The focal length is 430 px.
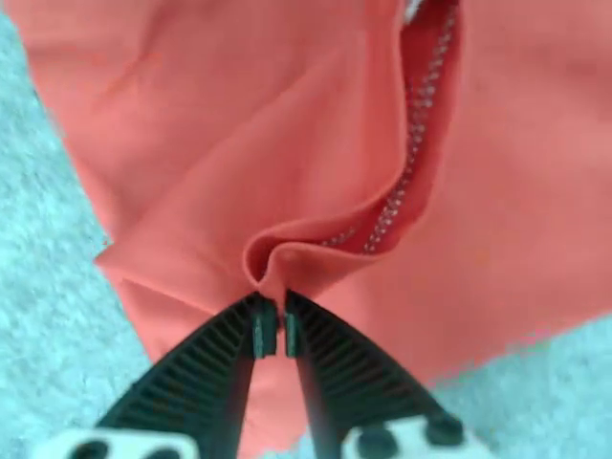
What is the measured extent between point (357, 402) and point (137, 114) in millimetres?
108

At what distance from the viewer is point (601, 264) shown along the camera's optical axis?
0.169 metres

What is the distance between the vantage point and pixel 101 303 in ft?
0.577

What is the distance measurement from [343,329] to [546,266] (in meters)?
0.103

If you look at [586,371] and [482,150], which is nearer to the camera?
[482,150]

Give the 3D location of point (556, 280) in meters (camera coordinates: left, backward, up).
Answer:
(-0.099, -0.171, -0.019)

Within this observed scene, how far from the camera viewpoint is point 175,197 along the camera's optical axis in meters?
0.146

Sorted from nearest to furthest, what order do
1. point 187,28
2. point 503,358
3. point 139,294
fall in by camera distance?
point 187,28
point 139,294
point 503,358

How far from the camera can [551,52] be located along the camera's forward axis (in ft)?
0.450

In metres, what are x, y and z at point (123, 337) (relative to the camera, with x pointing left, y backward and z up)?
(0.076, -0.184, -0.045)

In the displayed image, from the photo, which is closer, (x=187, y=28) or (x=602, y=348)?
(x=187, y=28)

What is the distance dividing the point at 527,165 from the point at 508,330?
69 mm

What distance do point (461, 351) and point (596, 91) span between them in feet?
0.358

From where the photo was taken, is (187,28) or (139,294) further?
(139,294)

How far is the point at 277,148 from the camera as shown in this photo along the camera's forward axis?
0.467ft

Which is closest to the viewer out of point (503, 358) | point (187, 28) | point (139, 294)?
point (187, 28)

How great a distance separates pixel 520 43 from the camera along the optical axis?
0.444 feet

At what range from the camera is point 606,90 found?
143 millimetres

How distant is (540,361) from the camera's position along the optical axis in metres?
0.203

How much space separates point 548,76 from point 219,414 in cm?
14.0

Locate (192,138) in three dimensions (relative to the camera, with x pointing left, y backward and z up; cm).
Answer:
(3.6, -14.1, 3.0)

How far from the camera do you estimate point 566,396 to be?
0.215 meters

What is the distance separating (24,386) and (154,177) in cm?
12.5
